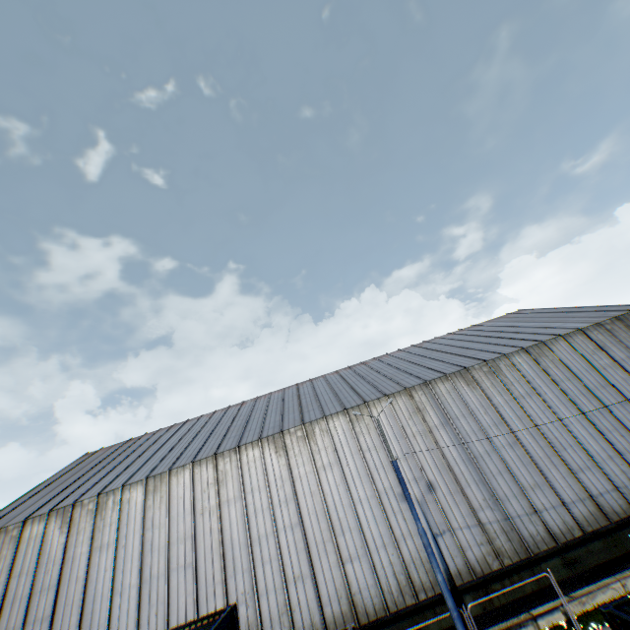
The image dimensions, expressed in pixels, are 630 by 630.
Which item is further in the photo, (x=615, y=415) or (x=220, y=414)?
(x=220, y=414)

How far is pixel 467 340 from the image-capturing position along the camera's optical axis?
94.9 feet

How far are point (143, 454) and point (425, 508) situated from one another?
21.1m

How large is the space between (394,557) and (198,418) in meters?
21.7

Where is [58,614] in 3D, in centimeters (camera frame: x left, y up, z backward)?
(1283, -1499, -1576)

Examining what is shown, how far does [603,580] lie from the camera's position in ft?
45.6

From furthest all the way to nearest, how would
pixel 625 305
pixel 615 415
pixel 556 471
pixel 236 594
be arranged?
pixel 625 305 > pixel 615 415 > pixel 556 471 > pixel 236 594

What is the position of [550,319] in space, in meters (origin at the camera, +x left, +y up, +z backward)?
(-20.18, -0.38, -26.97)

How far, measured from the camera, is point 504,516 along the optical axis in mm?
15945

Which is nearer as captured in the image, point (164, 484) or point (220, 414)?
point (164, 484)

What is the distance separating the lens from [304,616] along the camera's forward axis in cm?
1455

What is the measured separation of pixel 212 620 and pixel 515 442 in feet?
56.9

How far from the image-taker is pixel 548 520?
15.6m

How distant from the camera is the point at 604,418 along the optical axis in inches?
716

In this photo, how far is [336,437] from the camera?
63.9 ft

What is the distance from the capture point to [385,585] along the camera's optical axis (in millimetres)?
14875

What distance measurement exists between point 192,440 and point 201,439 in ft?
3.00

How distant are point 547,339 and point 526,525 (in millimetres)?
12223

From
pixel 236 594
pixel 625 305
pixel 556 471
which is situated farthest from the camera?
pixel 625 305

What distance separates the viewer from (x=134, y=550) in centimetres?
1708

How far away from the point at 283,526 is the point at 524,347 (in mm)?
18934

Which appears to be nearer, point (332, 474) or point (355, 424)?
point (332, 474)

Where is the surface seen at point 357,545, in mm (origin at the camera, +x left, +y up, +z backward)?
(-2169, -11691, -15953)
